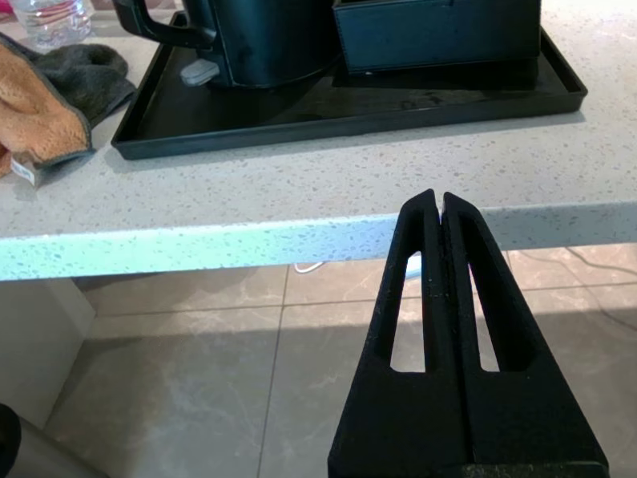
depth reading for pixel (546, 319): 1.305 m
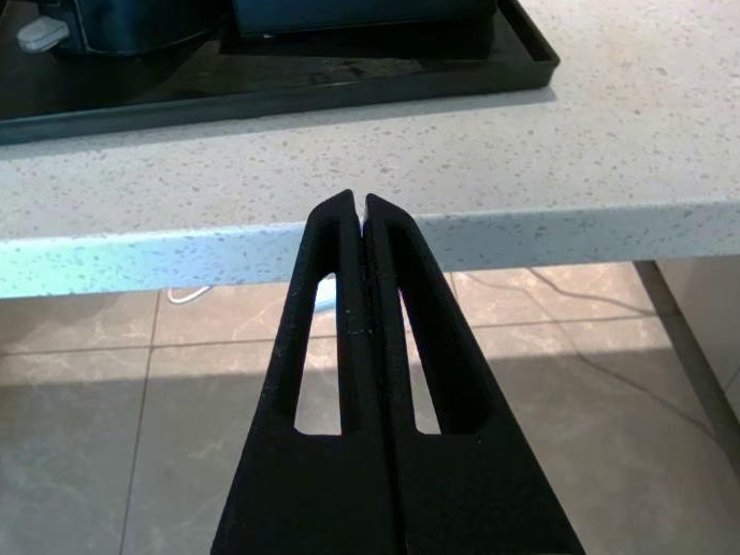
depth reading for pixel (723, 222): 0.374 m
